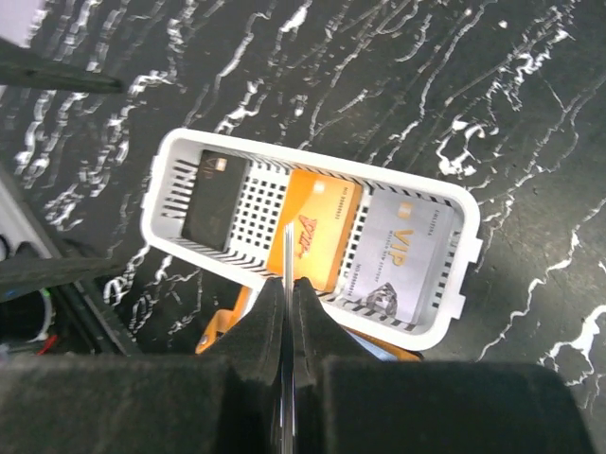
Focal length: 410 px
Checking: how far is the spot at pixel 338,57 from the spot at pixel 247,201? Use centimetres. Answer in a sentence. The distance from the spot at pixel 338,57 to the spot at pixel 247,201 is 14.4 centimetres.
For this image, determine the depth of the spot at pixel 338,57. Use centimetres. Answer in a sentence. The estimated depth of the spot at pixel 338,57 from the camera is 34.2 centimetres.
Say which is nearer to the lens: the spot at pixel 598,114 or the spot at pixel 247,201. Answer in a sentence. Of the spot at pixel 598,114 and the spot at pixel 247,201, the camera is closer to the spot at pixel 598,114.
